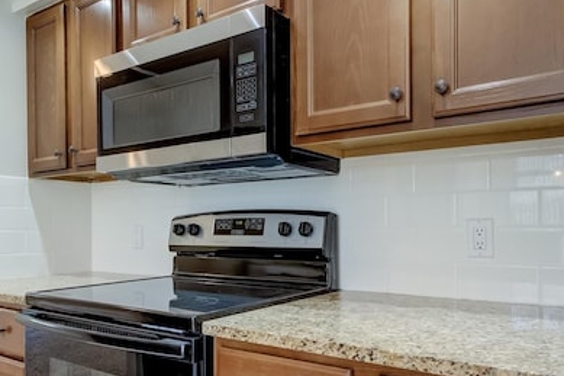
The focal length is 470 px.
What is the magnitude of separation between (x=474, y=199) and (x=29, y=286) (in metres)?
1.71

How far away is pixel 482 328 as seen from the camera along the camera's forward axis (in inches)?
39.7

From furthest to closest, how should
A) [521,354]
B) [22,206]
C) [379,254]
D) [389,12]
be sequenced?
[22,206], [379,254], [389,12], [521,354]

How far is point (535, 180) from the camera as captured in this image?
1.31 m

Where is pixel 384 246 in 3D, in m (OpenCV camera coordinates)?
(0.35, 0.20, 1.57)

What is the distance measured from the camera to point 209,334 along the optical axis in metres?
1.13

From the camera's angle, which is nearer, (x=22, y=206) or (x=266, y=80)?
(x=266, y=80)

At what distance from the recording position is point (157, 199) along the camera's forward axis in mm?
2236

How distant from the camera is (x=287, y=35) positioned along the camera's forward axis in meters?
1.46

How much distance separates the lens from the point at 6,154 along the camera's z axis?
2.28 metres

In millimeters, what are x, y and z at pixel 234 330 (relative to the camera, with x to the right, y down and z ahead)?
(-110, 332, 1082)

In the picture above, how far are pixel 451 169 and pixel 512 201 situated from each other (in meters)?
0.21

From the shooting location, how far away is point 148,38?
183 centimetres

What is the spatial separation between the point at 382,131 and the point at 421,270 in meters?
0.50

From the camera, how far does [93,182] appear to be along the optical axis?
2522mm

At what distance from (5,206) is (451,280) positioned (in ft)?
6.56

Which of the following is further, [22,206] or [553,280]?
[22,206]

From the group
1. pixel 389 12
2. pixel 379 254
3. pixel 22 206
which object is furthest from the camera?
pixel 22 206

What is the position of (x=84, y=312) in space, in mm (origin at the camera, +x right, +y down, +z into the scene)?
(-585, 374, 1418)

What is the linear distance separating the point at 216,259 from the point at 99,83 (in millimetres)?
811

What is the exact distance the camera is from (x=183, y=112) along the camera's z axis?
1.63 meters

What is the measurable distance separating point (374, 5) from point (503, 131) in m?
0.50

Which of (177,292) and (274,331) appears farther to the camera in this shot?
(177,292)
